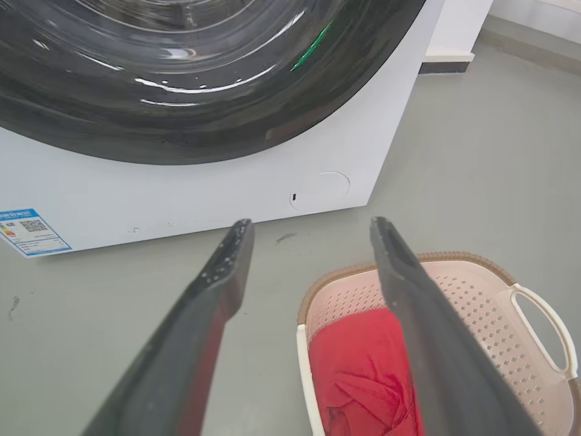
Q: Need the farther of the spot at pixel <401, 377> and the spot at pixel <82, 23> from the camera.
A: the spot at pixel <401, 377>
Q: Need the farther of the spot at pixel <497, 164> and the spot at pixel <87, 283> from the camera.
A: the spot at pixel <497, 164>
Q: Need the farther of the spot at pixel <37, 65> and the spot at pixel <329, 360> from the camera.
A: the spot at pixel <329, 360>
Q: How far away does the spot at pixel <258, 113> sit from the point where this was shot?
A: 13.6 inches
